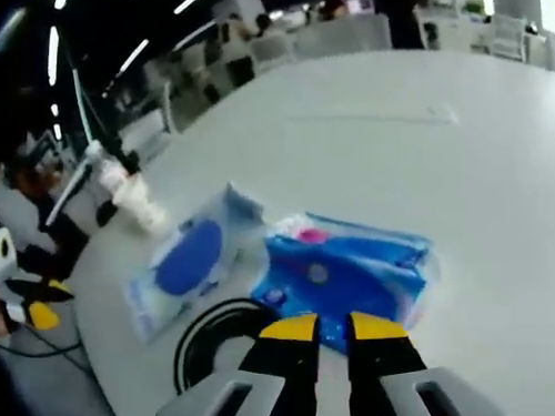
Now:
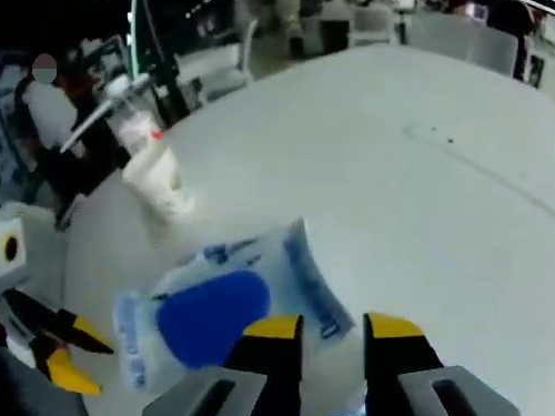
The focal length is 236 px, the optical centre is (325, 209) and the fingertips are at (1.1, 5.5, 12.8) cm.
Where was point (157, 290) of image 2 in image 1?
[151, 265]
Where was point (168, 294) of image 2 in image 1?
[159, 263]
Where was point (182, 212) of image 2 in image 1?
[157, 220]
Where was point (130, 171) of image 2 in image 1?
[116, 200]
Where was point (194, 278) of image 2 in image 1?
[175, 243]
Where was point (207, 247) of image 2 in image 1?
[179, 225]
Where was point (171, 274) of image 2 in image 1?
[158, 251]
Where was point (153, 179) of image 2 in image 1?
[134, 196]
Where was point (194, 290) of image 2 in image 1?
[176, 248]
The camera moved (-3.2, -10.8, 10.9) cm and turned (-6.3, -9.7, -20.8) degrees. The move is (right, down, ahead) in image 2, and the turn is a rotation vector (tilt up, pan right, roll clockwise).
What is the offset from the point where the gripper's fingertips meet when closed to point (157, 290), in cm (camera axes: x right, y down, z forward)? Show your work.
Match in image 1: (151, 265)
Lens distortion: too large to triangulate
Depth ≈ 16.8 cm
Right of the camera ≈ -15.6 cm
Down from the camera ≈ 7.5 cm
From the fingertips = (right, down, depth) - fingertips = (-15.6, 7.5, 16.8) - (1.1, 5.5, 12.8) = (-16.7, 2.0, 4.0) cm
Would the fingertips close on that exact spot? no
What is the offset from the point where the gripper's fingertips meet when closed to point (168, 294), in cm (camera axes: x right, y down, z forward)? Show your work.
Match in image 1: (159, 263)
Lens distortion: too large to triangulate
Depth ≈ 16.7 cm
Right of the camera ≈ -14.1 cm
Down from the camera ≈ 7.6 cm
From the fingertips = (right, down, depth) - fingertips = (-14.1, 7.6, 16.7) - (1.1, 5.5, 12.8) = (-15.2, 2.1, 3.9) cm
Would the fingertips close on that exact spot? no
